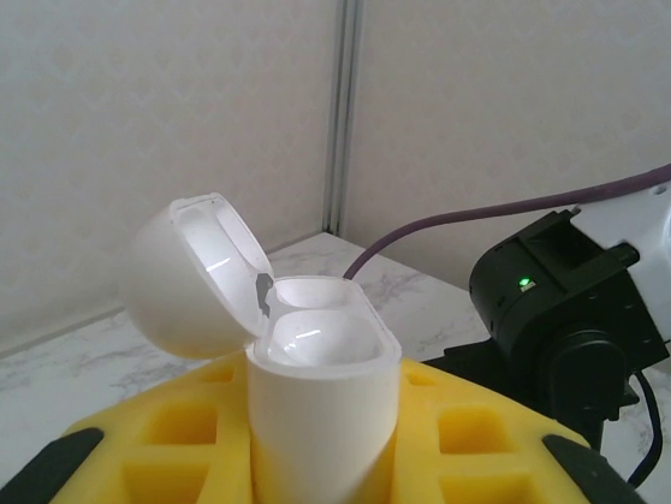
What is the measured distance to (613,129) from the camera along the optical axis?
0.650 metres

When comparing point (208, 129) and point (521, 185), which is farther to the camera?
point (521, 185)

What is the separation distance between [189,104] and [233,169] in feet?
0.458

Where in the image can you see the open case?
(321, 365)

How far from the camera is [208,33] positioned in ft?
2.101

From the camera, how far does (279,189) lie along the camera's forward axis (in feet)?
2.860

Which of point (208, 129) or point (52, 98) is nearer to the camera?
point (52, 98)

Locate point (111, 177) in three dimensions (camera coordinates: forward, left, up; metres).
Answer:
(0.608, 0.299, 0.099)

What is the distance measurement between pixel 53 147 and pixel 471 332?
598 millimetres

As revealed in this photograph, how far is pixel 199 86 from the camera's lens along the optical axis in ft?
2.167

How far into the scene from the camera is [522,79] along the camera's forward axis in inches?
27.77

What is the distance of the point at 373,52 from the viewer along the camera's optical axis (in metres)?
0.851

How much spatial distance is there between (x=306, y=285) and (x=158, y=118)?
62.0 centimetres

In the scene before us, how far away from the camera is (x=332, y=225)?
1.010 m

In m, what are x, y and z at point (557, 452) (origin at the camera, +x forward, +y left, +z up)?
(0.063, -0.029, -0.026)

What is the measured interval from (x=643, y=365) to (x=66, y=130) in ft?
1.960

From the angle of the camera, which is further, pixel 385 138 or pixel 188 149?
pixel 385 138

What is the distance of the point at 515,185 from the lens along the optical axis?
0.760 metres
